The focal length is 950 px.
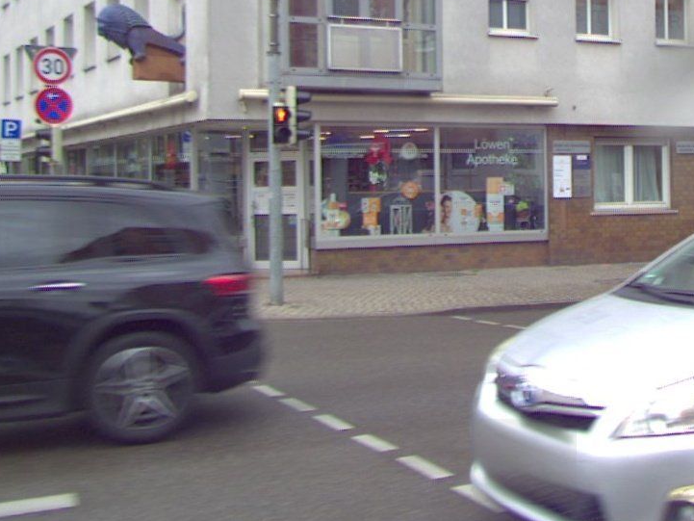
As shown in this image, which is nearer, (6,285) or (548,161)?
(6,285)

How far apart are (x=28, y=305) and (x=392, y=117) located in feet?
37.1

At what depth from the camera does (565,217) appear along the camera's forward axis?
60.9ft

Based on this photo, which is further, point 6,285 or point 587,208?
point 587,208

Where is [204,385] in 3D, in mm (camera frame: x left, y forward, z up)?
(897, 6560, -774)

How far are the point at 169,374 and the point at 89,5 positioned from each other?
57.5 ft

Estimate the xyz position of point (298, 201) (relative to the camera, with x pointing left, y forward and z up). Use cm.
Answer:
(85, 1827, 107)

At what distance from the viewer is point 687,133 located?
754 inches

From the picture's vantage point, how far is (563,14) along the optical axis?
17995 mm

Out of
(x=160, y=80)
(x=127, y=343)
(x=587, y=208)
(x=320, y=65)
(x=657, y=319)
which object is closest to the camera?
(x=657, y=319)

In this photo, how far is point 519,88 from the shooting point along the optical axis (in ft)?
58.7

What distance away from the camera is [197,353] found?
6.41 metres

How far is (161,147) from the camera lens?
22935 millimetres

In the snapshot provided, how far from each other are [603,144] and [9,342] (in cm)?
1490

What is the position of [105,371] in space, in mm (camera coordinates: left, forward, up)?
(1467, 6349, -646)

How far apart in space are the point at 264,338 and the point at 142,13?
1371 cm

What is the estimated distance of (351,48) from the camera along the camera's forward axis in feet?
53.3

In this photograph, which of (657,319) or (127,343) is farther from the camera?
(127,343)

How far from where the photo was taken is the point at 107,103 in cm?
2131

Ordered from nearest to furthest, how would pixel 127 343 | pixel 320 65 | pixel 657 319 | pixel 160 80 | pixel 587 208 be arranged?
pixel 657 319 → pixel 127 343 → pixel 320 65 → pixel 160 80 → pixel 587 208

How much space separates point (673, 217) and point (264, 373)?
14.7 meters

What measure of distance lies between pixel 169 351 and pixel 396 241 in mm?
11515

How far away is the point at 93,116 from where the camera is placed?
2225 centimetres
